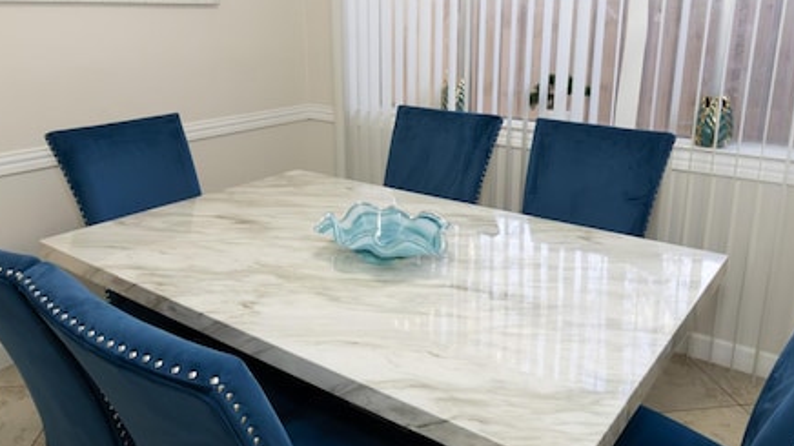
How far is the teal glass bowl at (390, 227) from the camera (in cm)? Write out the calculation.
Edge pixels: (316, 225), (445, 246)
Physical size ≈ 35.1 cm
Size in pixels = √((445 - 316)² + (246 - 225)²) = 131 px
Focal length ≈ 630 px
Depth = focal length · physical size / size in pixels = 630 · 35.1 / 131 = 168.8 cm
